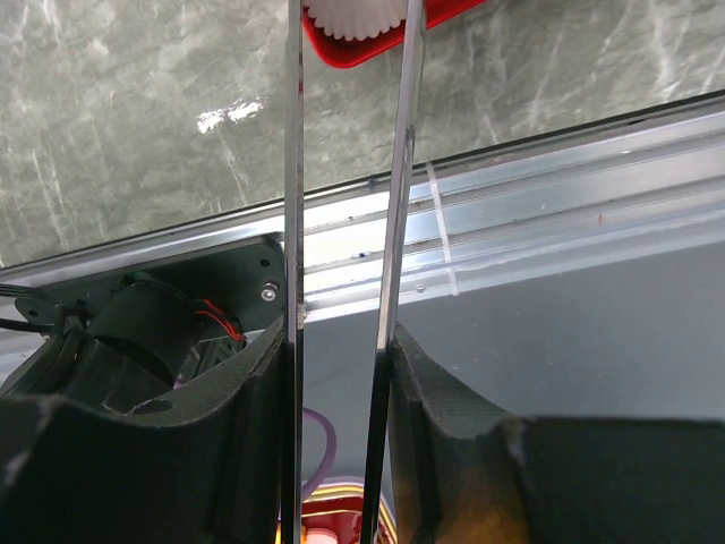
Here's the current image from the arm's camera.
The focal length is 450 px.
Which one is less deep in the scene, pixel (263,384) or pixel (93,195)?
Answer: pixel (263,384)
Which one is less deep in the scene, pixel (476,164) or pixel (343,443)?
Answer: pixel (476,164)
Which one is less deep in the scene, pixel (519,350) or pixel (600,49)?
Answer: pixel (600,49)
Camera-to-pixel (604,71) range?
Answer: ~229 mm
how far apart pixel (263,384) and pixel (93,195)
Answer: ~245 mm
